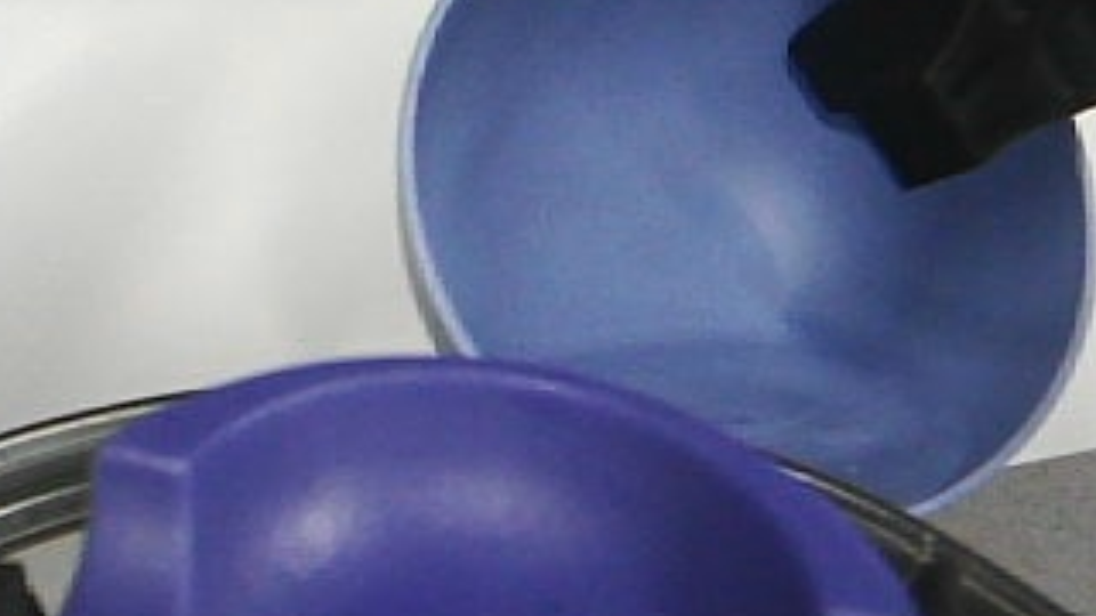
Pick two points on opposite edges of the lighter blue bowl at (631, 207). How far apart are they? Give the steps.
Actual span ≈ 14.1 cm
Opposite edges: (421, 43), (1089, 269)
Span in pixels = √((1089 - 421)² + (269 - 43)²) = 705 px
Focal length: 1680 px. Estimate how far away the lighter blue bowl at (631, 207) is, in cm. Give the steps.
Depth = focal length × actual span / span in pixels = 1680 × 14.1 / 705 = 33.6 cm
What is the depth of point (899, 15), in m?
0.337
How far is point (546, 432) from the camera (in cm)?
11.9
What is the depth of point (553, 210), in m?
0.358
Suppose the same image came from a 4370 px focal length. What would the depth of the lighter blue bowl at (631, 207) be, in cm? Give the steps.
Depth = focal length × actual span / span in pixels = 4370 × 14.1 / 705 = 87.4 cm
